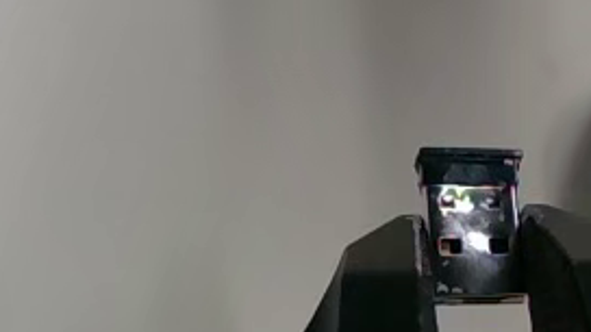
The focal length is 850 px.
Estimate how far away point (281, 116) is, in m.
0.232
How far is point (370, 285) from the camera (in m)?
0.080
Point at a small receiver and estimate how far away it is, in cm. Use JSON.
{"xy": [474, 209], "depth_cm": 10.2}
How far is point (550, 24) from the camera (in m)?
0.237
